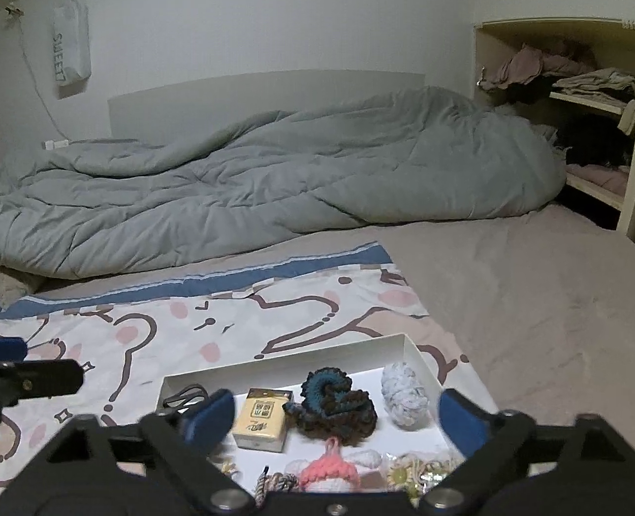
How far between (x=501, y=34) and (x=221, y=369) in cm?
152.5

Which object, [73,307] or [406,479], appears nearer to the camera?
[406,479]

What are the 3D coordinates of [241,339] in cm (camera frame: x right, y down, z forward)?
(-11.4, 12.0, 52.9)

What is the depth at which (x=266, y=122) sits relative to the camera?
1.114 meters

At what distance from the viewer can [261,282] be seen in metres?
0.658

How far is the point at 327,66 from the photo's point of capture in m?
1.193

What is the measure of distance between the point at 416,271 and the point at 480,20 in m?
1.168

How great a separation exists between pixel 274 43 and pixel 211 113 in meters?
0.330

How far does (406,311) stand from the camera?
544mm

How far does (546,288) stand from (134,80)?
1362mm

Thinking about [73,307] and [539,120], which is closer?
[73,307]

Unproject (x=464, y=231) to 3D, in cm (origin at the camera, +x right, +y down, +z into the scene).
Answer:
(35.1, -6.9, 82.9)

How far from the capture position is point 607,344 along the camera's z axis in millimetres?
445

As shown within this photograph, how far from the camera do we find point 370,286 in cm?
61.1

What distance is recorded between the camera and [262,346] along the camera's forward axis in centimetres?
51.4

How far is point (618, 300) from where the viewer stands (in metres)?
0.533

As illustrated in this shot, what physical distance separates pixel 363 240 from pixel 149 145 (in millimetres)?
819

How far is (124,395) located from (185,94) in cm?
104.1

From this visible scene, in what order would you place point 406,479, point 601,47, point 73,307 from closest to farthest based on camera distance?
point 406,479, point 73,307, point 601,47

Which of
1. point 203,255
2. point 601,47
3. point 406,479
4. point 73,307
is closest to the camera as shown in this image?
point 406,479

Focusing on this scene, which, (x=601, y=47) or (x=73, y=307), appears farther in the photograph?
(x=601, y=47)

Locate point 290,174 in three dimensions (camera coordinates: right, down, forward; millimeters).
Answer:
(-67, -204, 874)

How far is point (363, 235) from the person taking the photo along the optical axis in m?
0.839
